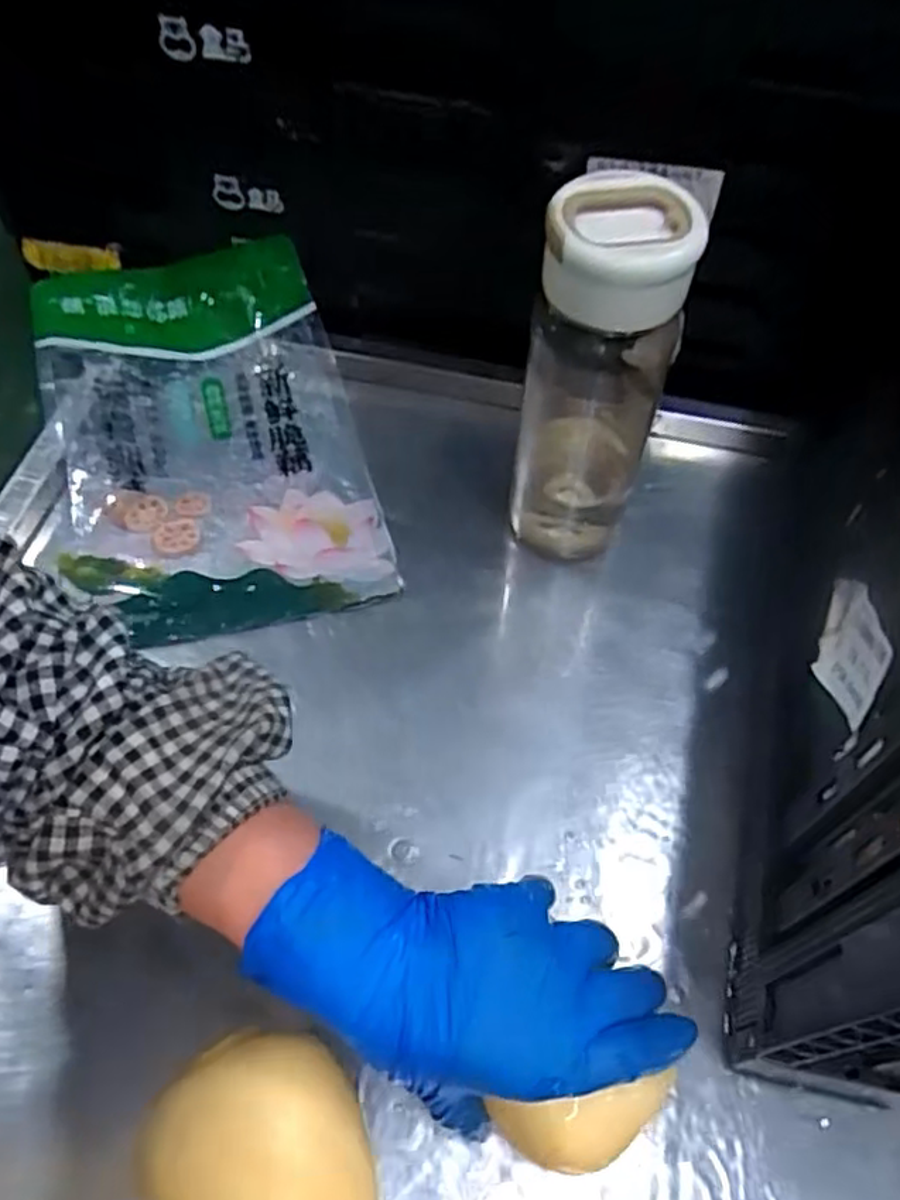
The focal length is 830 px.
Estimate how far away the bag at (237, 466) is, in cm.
53.8
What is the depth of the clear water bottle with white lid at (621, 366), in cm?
45.8
